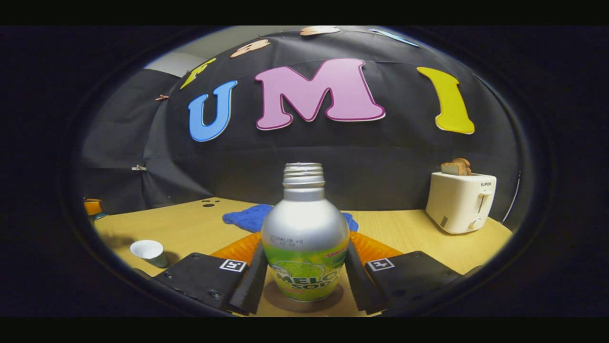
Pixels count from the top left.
1. What distance is the point at (x=366, y=263) from the camera at?
0.074 m
2. What distance is the point at (x=243, y=219) from the camera at?
0.365 m
3. What distance is the point at (x=292, y=241) from the camera at?
0.081 m
4. What distance is the point at (x=366, y=87) from the camera at?
0.326 m
5. What distance is the point at (x=314, y=212) from the camera at?
0.089 m
